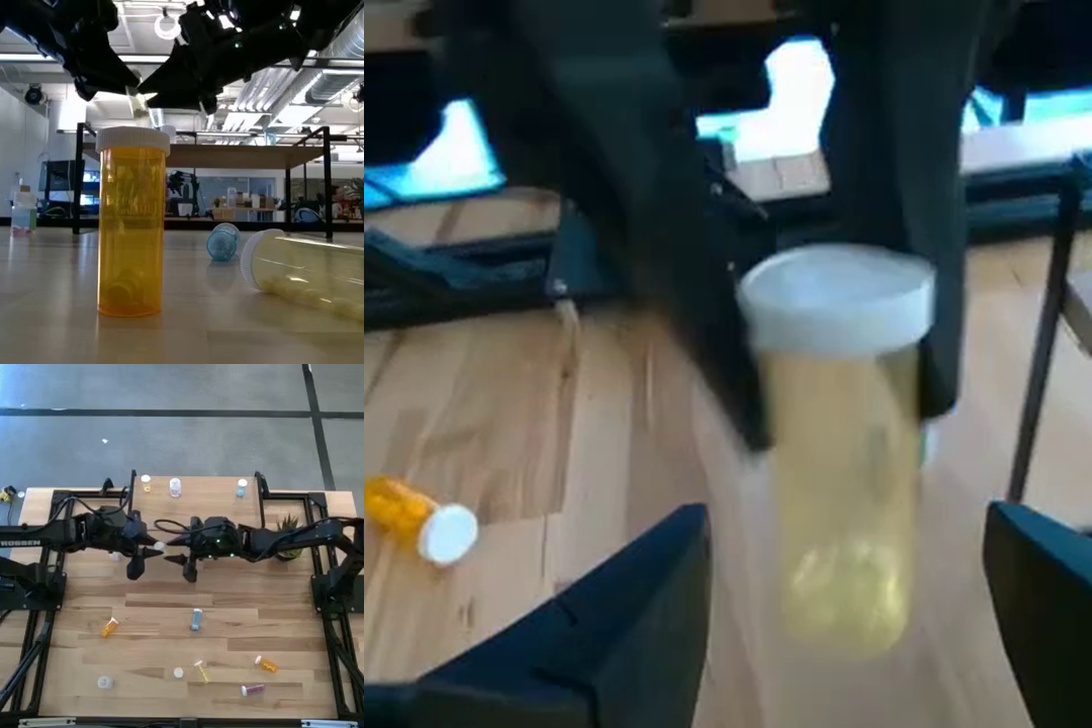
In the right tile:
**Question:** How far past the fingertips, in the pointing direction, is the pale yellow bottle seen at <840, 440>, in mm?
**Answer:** 6 mm.

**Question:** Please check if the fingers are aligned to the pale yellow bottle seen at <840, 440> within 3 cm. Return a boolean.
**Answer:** True

